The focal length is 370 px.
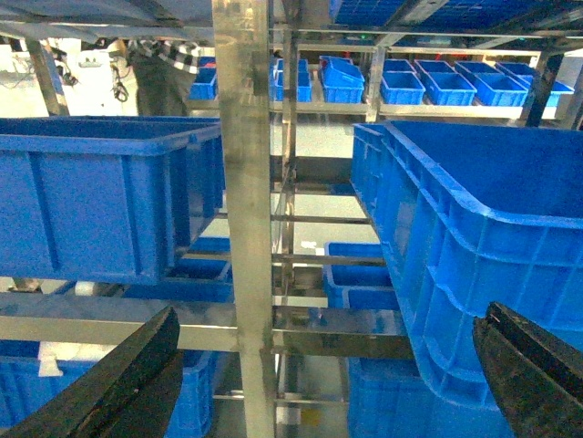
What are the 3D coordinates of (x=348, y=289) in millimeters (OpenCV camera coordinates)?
(118, 149, 914)

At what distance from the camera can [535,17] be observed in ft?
2.190

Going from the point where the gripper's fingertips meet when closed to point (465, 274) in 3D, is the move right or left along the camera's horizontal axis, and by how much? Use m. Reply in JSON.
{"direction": "right", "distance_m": 0.108}

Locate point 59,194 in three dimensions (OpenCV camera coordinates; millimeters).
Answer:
(-275, -40, 416)

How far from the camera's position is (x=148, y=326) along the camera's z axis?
0.090 meters

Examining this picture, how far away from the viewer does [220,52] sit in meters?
0.278

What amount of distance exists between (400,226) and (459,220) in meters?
0.186

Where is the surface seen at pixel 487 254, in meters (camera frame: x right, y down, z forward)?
(0.123, 0.016, 0.242)

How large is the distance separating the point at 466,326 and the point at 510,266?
0.054 meters

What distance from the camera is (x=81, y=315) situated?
40.8cm

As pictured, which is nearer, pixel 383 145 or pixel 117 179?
pixel 117 179

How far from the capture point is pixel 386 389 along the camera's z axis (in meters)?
0.633

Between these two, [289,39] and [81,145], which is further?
[289,39]

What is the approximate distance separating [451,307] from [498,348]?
0.202 metres

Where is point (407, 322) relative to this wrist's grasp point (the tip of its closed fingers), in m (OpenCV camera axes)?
(0.094, 0.067, 0.254)

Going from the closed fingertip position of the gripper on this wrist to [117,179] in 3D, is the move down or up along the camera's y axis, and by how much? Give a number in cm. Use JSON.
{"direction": "up", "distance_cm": 7.9}

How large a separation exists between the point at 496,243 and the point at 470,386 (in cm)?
13.0

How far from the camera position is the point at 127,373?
0.260 ft

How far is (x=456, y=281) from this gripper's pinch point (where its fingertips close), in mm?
203

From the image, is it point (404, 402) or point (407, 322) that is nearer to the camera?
point (407, 322)

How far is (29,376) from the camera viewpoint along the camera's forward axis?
0.660 metres

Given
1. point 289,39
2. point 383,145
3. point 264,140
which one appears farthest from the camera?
point 289,39

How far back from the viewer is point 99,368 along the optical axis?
7.8cm

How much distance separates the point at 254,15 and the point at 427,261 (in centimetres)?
23.5

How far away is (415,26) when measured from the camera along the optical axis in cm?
77.4

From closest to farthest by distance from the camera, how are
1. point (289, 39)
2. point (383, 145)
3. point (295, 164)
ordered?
point (383, 145)
point (289, 39)
point (295, 164)

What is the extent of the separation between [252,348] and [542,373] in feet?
1.195
